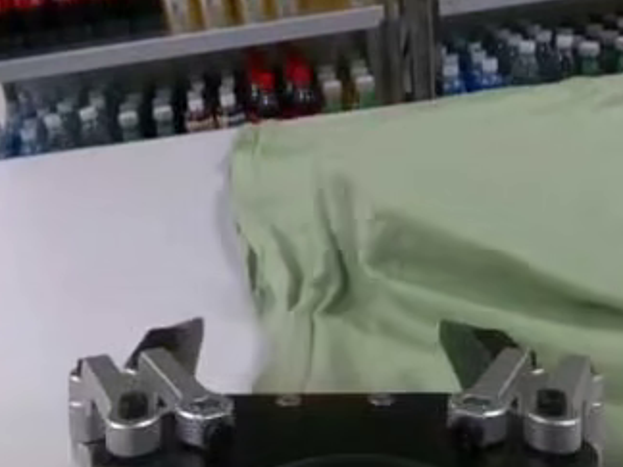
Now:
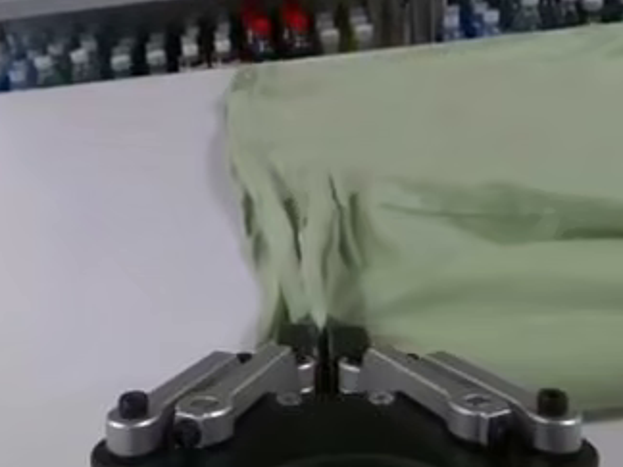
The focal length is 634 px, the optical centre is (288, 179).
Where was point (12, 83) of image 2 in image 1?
[23, 142]
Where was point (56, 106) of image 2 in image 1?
[66, 171]
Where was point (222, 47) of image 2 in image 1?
[227, 101]
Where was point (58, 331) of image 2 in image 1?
[68, 394]
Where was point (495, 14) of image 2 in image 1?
[493, 62]
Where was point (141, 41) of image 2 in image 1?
[148, 97]
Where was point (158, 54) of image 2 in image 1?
[165, 110]
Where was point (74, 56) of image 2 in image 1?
[82, 114]
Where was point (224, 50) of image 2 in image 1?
[229, 105]
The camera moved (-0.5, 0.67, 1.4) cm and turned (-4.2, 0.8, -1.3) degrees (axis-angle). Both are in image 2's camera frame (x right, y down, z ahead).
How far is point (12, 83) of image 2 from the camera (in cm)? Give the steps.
In image 1: (23, 142)
Lens distortion: small
Corrected for the turn = (23, 142) rotated by (4.2, -0.8, 1.3) degrees = (12, 89)
Parallax in y = 89 - 83 = 6 px, too small to triangulate
Depth ~ 129.8 cm
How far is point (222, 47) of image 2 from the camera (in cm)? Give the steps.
In image 1: (227, 101)
Lens distortion: small
Corrected for the turn = (227, 101) rotated by (4.2, -0.8, 1.3) degrees = (220, 52)
Parallax in y = 52 - 47 = 5 px, too small to triangulate
Depth ~ 130.4 cm
